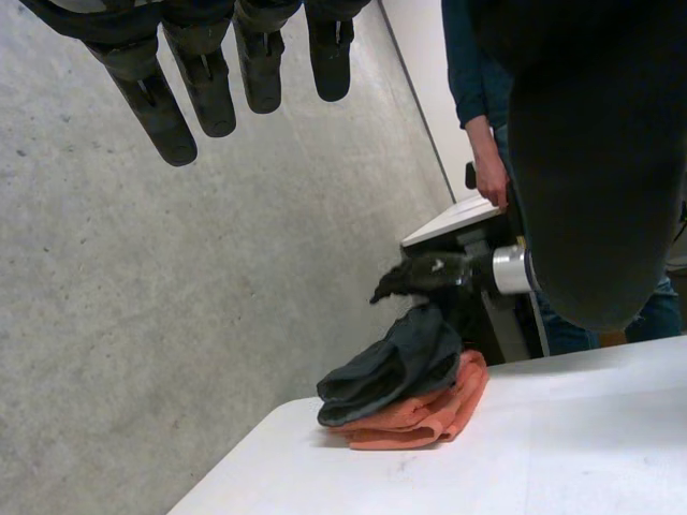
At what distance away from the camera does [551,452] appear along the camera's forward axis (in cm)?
45.0

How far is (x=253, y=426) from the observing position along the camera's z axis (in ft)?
2.787

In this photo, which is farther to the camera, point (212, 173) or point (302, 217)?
point (302, 217)

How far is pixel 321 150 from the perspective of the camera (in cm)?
143.3

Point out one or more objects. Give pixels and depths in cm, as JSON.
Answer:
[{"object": "dark cloth", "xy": [395, 364], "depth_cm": 56.5}, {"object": "person", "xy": [483, 106], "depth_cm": 104.3}]

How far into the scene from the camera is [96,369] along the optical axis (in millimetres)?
630

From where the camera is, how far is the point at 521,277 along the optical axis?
575mm

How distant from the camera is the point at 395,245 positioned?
172.7cm

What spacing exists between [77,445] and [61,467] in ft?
0.098

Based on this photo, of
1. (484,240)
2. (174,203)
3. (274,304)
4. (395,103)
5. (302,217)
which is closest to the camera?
(174,203)

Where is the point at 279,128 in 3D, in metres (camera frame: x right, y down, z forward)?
(-0.193, -0.396, 1.251)

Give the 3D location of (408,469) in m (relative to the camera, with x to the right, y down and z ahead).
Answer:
(0.079, 0.256, 0.516)

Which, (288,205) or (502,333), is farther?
(502,333)

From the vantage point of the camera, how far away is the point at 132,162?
31.07 inches

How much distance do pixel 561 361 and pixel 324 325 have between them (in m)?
0.658

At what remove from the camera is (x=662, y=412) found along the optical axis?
44.2 cm

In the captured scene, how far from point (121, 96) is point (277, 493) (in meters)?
0.761

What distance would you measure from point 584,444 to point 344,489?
0.934 feet
